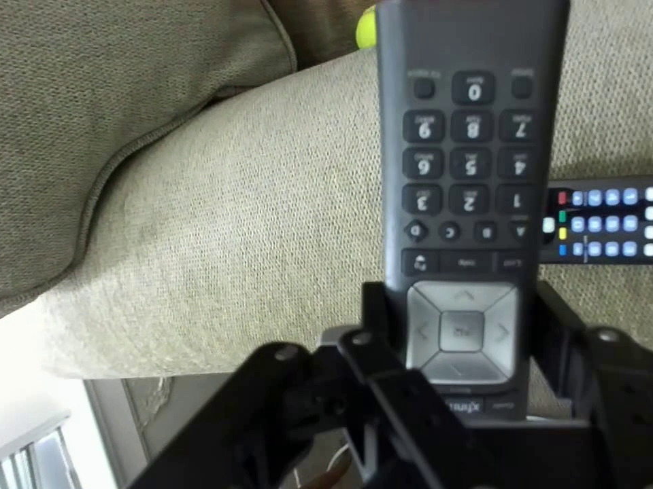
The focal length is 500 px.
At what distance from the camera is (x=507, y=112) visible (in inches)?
5.01

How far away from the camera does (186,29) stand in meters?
0.477

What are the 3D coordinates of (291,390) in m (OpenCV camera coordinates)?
(-0.007, 0.032, 0.109)

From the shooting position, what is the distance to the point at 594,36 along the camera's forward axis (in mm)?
287

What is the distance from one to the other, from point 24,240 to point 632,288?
45.2cm

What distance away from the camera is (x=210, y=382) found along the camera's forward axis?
1191 mm

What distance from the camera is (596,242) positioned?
0.840ft

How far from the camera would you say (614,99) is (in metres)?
0.270

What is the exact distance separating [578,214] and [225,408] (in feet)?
0.739

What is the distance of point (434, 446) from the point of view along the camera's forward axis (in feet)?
0.261

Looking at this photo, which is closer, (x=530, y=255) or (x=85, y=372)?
(x=530, y=255)

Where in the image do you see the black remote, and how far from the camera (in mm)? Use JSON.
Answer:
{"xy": [469, 162], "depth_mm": 133}

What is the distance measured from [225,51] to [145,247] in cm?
21.4

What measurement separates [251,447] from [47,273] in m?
0.438

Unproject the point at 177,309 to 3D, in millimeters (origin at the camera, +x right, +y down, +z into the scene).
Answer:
(-132, 58, 455)

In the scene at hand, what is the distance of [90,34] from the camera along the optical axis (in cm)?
42.0

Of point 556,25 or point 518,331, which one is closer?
point 556,25

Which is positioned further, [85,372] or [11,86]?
[85,372]
